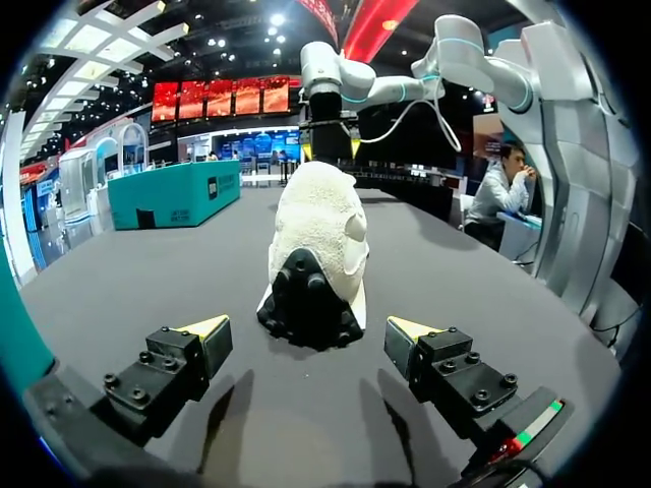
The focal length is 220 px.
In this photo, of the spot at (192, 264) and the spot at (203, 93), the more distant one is the spot at (203, 93).
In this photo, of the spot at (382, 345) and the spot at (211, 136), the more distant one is the spot at (211, 136).
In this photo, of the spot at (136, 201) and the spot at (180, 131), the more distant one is the spot at (180, 131).
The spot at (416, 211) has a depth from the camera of six hundred three millimetres.
